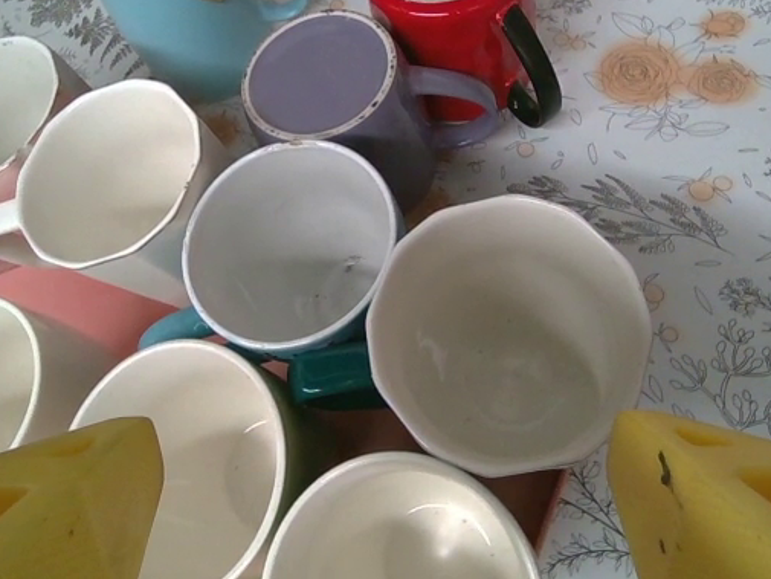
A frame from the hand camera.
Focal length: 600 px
1. If an object at the centre and the pale blue mug @ (197, 43) were listed from left to right, would the pale blue mug @ (197, 43) be listed before or after the centre object?
Before.
2. Tearing strips off a print of this image starting at its top, which of the white mug @ (116, 173) or the pale blue mug @ (197, 43) is torn away first?
The pale blue mug.
3. From the camera's perspective, if the gripper moves sideways to knock the white mug @ (116, 173) aside, is the gripper side farthest from the white mug @ (116, 173) its left or right?
Right.
4. If this photo were flipped horizontally, which side would the pink tray @ (113, 315) be on, right or left?
Right.
